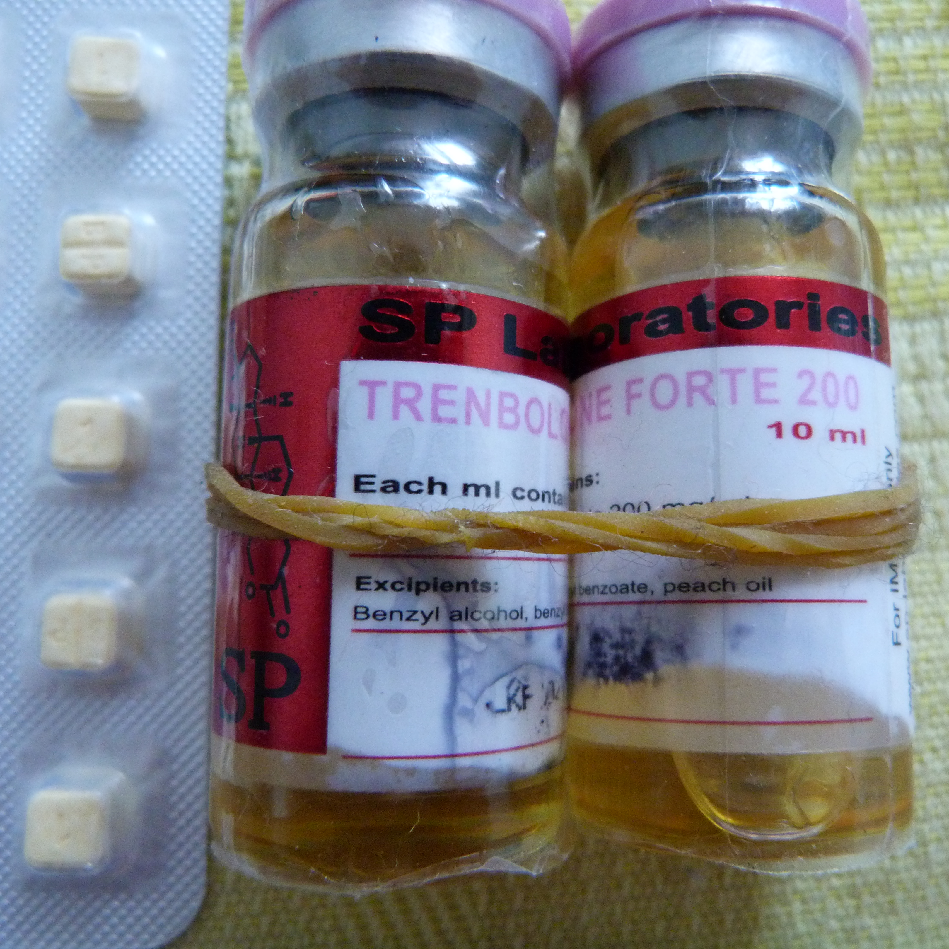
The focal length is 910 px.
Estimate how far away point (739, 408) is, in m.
0.05
